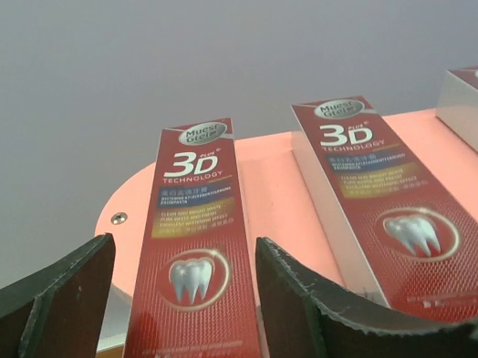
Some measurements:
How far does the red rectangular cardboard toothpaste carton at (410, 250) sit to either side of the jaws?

9.7 cm right or so.

